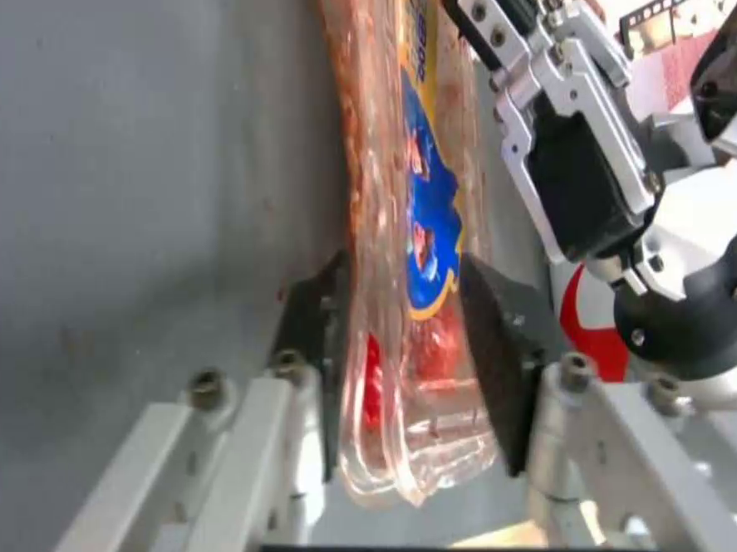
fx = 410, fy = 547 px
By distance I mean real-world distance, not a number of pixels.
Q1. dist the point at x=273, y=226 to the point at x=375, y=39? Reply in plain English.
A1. Estimated: 5.8 centimetres.

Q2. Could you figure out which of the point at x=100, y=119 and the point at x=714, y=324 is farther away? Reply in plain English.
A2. The point at x=714, y=324 is more distant.

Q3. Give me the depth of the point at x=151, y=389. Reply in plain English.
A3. The camera is 9.9 centimetres from the point at x=151, y=389.

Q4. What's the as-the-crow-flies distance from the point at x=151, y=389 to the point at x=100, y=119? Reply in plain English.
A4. Approximately 5.1 centimetres.

